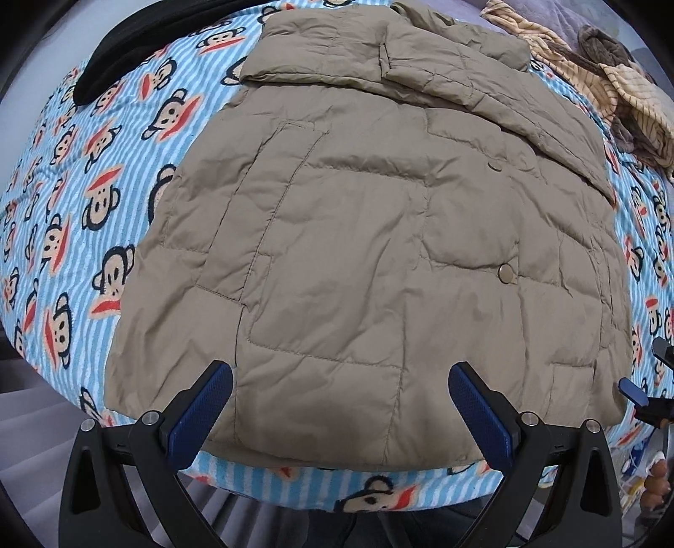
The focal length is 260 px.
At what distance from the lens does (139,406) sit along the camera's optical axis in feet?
0.46

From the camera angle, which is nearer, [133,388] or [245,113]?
[133,388]

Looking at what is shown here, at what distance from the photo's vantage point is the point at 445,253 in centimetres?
18.1

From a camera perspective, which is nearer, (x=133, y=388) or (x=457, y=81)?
(x=133, y=388)

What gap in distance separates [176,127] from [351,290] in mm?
287

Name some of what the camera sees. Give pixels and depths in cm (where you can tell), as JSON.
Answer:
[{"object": "monkey-print blanket", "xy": [84, 202]}, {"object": "whole tan quilted jacket", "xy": [379, 236], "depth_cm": 18.2}]

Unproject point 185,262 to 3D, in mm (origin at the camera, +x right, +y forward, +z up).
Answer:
(-120, 179, 18)

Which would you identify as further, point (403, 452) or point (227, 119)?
point (227, 119)

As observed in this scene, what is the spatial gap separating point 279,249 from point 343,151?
0.319ft

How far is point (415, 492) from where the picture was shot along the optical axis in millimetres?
181

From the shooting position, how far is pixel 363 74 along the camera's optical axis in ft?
0.69

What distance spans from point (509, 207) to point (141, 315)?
318 millimetres

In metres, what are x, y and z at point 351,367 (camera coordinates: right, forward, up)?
(0.009, 0.167, -0.054)

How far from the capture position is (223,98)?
23.0 centimetres

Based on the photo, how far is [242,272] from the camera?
0.585 feet

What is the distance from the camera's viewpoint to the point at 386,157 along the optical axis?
0.615 ft

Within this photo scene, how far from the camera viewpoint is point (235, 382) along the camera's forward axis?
0.525 feet

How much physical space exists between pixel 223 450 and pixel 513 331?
0.24 m
